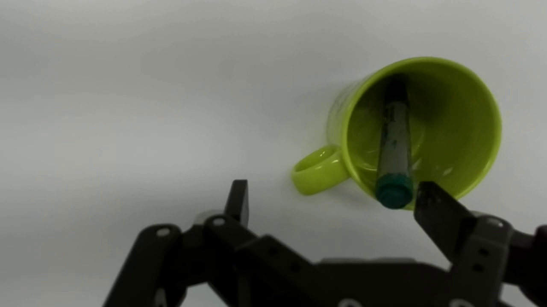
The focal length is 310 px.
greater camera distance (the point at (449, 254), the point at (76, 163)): The point at (76, 163)
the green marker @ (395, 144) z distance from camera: 0.185 metres
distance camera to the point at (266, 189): 0.282 metres
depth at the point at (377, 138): 0.262 metres
